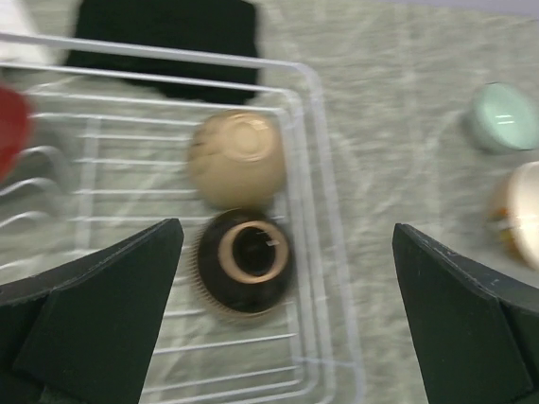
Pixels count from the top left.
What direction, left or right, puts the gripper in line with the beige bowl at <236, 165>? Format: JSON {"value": "left"}
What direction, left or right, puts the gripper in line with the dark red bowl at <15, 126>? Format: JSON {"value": "left"}
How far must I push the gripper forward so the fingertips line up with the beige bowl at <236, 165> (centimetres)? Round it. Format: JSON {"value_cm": 15}
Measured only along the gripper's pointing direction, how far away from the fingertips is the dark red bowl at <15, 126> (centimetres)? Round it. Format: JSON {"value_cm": 13}
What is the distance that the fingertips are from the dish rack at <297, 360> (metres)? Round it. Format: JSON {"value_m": 0.27}
